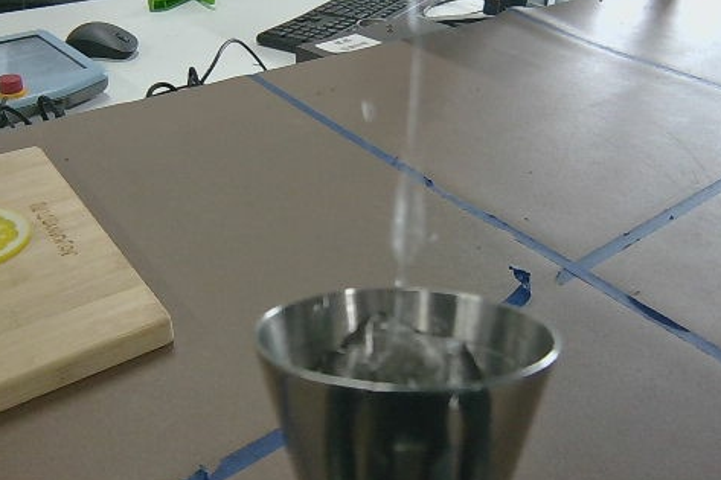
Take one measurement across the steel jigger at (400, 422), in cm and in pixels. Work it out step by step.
Actual span ≈ 4.9 cm
Endpoints: (279, 422), (531, 422)
Apparent span = 531 - 279 = 252 px
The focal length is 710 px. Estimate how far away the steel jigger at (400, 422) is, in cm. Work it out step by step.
Depth = focal length * actual span / apparent span = 710 * 4.9 / 252 = 13.8 cm
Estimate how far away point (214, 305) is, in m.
0.412
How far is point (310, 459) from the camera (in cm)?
13.9
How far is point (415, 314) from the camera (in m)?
0.171
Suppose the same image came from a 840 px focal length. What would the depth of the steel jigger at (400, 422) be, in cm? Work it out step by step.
Depth = focal length * actual span / apparent span = 840 * 4.9 / 252 = 16.3 cm
